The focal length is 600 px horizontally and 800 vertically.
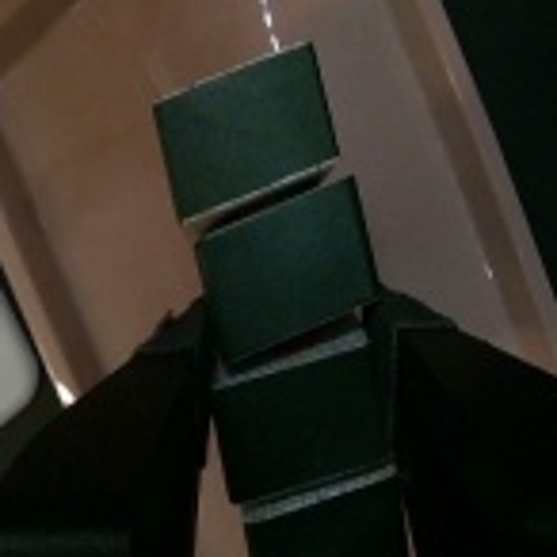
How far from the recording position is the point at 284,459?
0.121 meters

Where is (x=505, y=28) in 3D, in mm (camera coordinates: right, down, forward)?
(76, -63, 200)

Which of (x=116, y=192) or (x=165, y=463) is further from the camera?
(x=116, y=192)

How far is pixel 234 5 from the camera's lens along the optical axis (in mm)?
194

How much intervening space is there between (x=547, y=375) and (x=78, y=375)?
0.488 feet

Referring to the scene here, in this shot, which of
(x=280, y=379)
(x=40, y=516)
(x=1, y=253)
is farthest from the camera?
(x=1, y=253)

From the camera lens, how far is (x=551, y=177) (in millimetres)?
204

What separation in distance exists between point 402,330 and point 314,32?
106mm

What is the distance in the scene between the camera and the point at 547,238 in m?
0.206

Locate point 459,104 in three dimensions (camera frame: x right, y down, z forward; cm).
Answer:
(5.8, -4.2, 19.2)

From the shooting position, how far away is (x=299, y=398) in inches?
4.75

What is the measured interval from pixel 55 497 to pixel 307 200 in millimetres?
64

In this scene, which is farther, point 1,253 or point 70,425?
point 1,253

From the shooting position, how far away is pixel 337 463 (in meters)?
0.122

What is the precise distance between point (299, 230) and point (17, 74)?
0.413 feet

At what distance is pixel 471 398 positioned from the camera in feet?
0.301

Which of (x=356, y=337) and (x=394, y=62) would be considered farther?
(x=394, y=62)

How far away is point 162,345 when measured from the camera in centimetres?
11.4

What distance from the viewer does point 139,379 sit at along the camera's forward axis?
10.1cm

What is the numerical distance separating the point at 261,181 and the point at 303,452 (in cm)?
4.2

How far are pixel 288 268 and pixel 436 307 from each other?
10.0cm

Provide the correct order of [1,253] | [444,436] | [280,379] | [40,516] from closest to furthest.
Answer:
1. [40,516]
2. [444,436]
3. [280,379]
4. [1,253]

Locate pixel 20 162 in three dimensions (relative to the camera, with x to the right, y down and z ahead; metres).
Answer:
(-0.086, -0.029, 0.196)
